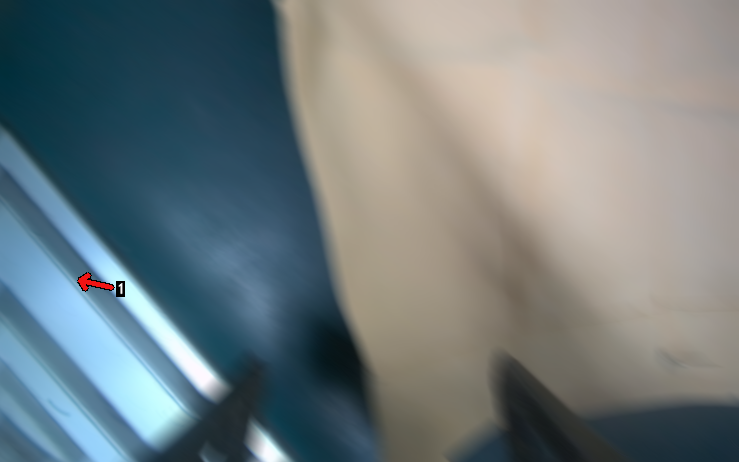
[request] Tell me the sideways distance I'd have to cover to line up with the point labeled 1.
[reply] Left 13.7 cm.
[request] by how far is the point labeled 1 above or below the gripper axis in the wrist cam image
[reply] Up 1.1 cm.
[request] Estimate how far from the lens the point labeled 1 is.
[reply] 12.0 cm.
